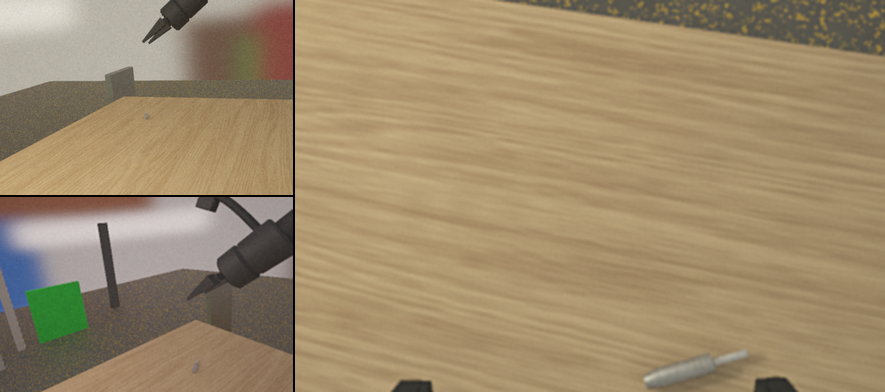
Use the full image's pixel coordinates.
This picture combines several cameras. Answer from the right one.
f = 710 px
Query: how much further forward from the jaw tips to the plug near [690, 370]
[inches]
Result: 5.3 in
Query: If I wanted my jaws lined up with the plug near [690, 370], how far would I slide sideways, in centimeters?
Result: Right by 4.5 cm
